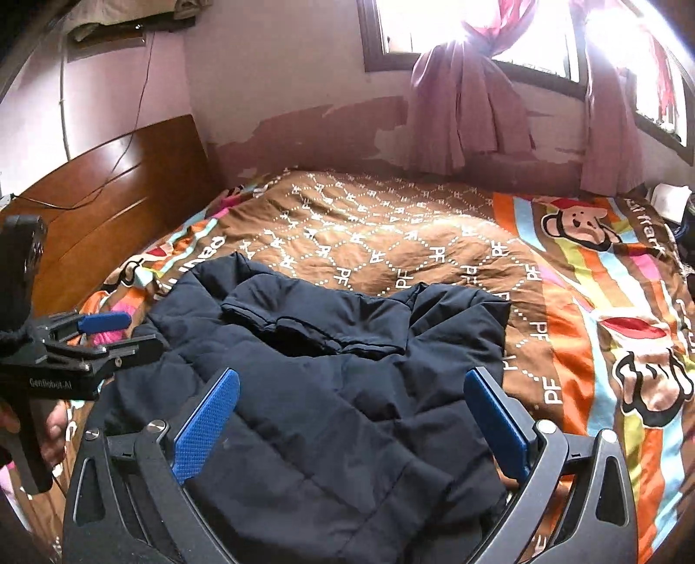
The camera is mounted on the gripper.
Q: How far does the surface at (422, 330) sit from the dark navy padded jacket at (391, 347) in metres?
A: roughly 0.046 m
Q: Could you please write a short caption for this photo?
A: Gripper over a bed in a bedroom
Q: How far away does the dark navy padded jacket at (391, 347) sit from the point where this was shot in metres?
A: roughly 0.291 m
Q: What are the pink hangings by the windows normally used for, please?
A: Covering the windows and blocking light
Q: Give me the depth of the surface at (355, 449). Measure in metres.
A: roughly 0.201 m
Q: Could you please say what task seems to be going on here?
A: Handling or folding a dark padded garment
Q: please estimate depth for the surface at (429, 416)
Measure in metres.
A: roughly 0.211 m
